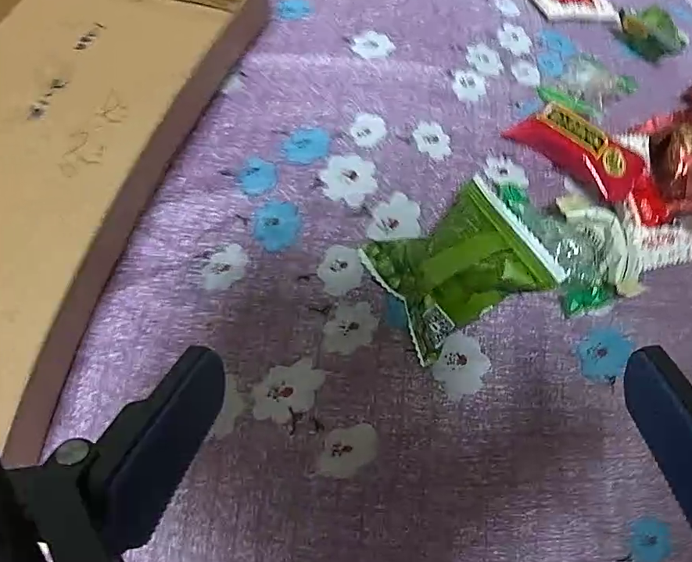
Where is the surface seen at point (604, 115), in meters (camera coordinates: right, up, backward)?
(0.140, 0.088, -0.223)

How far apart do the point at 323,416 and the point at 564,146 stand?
15.6 centimetres

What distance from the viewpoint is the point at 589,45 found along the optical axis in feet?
0.826

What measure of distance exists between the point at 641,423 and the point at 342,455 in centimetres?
9.9

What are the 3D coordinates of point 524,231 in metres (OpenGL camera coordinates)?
(0.065, 0.017, -0.167)

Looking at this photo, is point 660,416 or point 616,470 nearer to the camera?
point 660,416

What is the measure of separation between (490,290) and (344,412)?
2.69 inches

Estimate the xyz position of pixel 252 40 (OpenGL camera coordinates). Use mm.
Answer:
(-52, 121, -222)

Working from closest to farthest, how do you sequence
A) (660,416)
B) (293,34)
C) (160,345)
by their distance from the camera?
(660,416), (160,345), (293,34)

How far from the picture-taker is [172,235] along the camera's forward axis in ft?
0.616

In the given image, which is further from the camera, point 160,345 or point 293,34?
point 293,34

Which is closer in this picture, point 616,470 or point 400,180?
point 616,470

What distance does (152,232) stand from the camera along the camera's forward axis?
187 mm

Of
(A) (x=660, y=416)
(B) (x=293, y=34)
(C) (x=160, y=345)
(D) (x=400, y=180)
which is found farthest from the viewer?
(B) (x=293, y=34)

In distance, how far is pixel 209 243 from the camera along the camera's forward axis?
0.188 metres

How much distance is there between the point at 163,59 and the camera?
0.215m

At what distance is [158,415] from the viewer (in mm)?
85

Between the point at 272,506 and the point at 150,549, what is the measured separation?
4.9 cm

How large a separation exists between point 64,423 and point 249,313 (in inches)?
3.42

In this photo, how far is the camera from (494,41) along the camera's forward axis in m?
0.244

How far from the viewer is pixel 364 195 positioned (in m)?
0.196

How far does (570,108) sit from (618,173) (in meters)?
0.047

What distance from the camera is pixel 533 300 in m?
0.185
